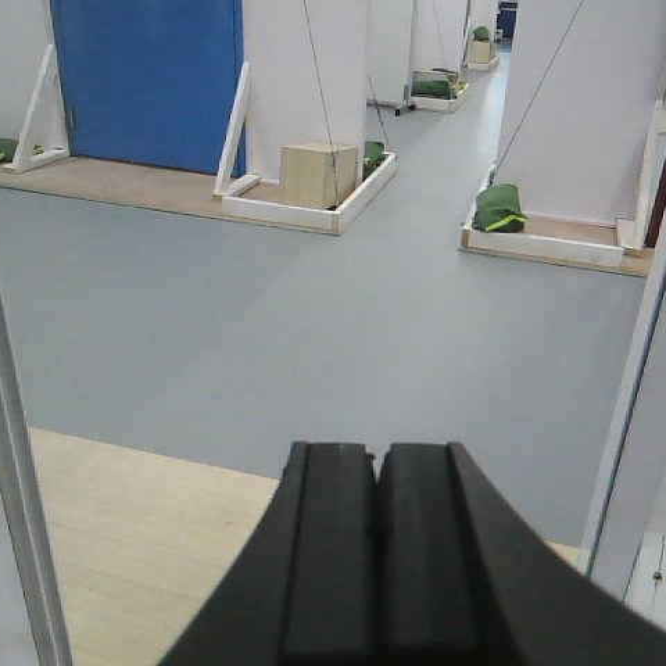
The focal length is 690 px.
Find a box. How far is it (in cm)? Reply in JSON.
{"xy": [308, 174], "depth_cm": 285.0}
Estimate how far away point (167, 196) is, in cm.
315.4
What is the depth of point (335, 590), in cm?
7.7
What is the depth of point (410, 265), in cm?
259.2
